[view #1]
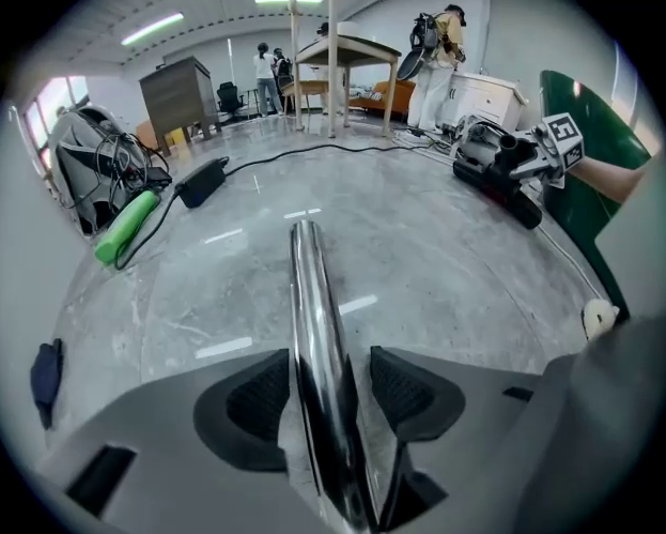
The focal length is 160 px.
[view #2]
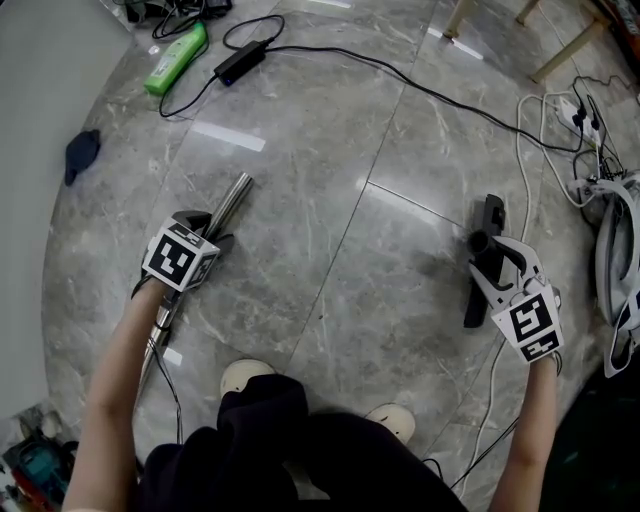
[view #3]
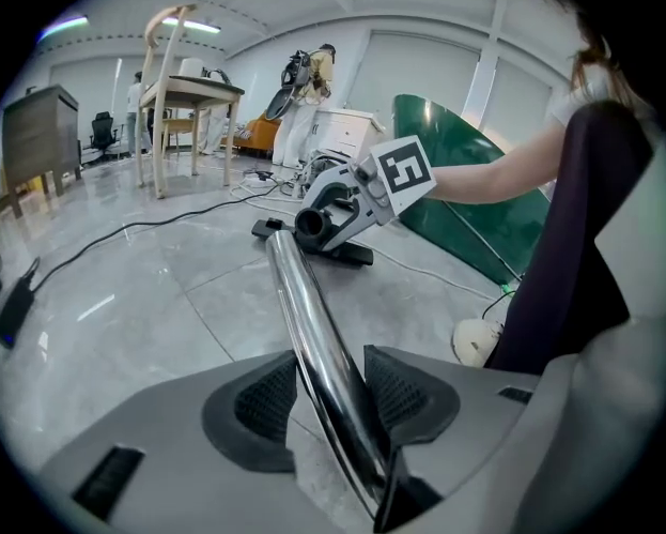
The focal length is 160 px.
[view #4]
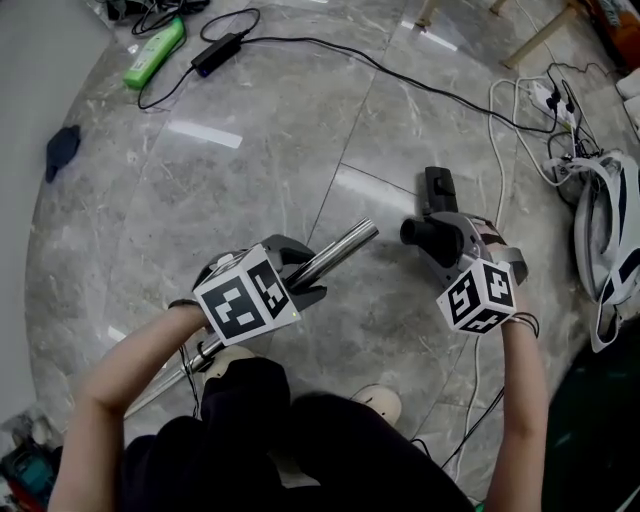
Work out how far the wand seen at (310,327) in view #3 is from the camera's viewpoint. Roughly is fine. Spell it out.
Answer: Nine centimetres.
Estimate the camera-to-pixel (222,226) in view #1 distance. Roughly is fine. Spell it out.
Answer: Twenty centimetres.
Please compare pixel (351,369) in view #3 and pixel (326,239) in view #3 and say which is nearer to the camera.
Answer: Pixel (351,369) in view #3.
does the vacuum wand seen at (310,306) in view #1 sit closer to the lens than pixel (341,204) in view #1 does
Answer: Yes.
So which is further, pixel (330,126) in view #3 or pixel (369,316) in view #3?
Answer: Pixel (330,126) in view #3.
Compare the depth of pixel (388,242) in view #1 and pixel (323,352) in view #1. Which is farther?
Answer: Pixel (388,242) in view #1.
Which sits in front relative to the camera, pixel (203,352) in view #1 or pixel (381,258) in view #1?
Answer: Pixel (203,352) in view #1.
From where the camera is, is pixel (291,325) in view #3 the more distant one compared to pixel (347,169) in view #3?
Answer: No.
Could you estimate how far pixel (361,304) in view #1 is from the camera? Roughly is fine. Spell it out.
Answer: Fourteen centimetres.
